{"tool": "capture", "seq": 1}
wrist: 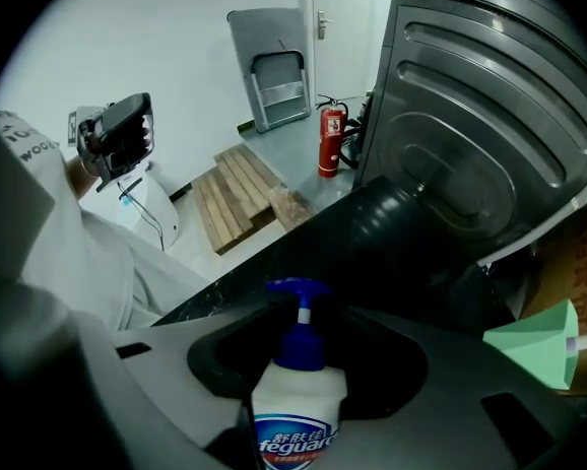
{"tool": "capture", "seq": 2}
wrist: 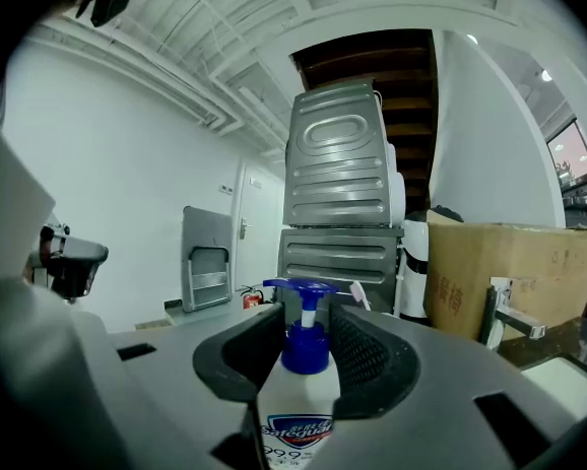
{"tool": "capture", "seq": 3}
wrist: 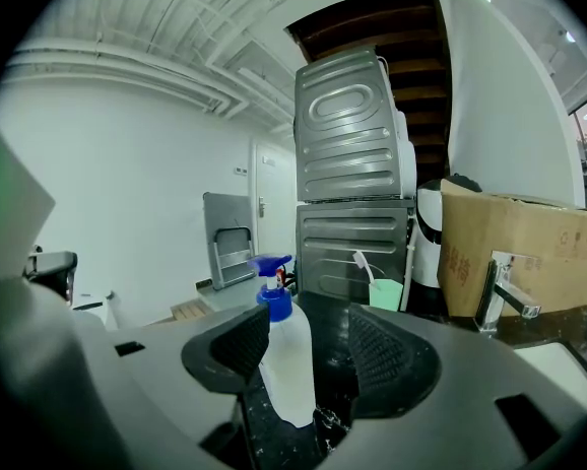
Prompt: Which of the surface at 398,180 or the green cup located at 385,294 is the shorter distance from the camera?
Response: the green cup located at 385,294

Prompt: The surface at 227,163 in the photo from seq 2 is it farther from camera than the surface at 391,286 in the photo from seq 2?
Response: yes

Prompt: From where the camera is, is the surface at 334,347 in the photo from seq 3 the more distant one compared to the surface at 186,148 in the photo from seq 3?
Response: no

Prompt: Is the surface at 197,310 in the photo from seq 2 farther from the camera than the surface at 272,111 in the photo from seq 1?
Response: yes

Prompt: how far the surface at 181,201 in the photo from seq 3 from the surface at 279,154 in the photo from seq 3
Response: 196 cm

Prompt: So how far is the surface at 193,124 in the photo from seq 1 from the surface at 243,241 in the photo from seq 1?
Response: 124 cm

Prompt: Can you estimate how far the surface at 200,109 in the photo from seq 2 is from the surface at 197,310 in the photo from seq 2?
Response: 241 cm

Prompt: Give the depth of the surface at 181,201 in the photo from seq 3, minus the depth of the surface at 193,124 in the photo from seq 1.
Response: 42 cm

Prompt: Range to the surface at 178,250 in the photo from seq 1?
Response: 127 cm

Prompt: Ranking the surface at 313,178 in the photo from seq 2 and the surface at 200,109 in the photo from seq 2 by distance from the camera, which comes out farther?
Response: the surface at 200,109 in the photo from seq 2

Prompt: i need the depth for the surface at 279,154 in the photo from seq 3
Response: 276 cm

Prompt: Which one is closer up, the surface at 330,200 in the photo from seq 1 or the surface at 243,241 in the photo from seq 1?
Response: the surface at 330,200 in the photo from seq 1

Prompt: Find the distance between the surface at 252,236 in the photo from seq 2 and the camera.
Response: 264 cm

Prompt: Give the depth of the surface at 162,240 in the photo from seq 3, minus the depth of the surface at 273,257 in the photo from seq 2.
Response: -176 cm

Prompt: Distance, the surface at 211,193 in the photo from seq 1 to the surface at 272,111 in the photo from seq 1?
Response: 99 cm

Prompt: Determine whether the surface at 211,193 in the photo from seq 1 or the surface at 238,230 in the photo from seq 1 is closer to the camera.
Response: the surface at 238,230 in the photo from seq 1

